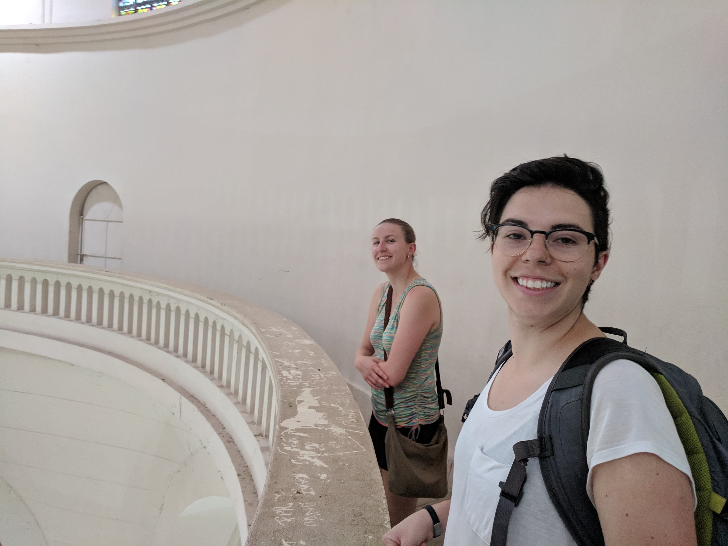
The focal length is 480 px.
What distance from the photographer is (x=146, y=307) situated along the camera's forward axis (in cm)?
562

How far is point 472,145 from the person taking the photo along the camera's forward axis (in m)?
4.18

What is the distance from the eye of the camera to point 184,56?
8.66 m

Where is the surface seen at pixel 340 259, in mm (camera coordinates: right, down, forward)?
(-295, -172, 5949)

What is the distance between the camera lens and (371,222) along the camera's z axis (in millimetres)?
5430

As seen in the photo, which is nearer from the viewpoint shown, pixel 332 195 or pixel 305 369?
pixel 305 369

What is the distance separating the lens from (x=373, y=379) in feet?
7.69

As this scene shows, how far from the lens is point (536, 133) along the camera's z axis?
11.7ft

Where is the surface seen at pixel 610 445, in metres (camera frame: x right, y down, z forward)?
(0.38, 0.27, 0.73)

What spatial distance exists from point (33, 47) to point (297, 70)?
768 cm

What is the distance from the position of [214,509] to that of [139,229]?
19.8 ft

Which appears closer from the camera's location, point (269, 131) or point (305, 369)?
point (305, 369)

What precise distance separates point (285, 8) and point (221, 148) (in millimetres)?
2409

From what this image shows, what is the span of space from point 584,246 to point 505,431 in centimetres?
43

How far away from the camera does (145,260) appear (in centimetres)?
931

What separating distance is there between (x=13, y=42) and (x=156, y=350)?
9597 mm

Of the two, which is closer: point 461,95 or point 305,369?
point 305,369

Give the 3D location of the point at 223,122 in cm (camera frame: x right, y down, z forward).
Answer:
(-234, -250, 793)

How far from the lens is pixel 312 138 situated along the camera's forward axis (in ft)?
21.0

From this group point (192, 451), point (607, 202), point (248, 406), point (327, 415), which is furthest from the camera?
point (192, 451)

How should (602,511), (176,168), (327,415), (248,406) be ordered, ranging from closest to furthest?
(602,511), (327,415), (248,406), (176,168)

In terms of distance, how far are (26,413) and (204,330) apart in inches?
176

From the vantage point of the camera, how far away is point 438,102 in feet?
15.1
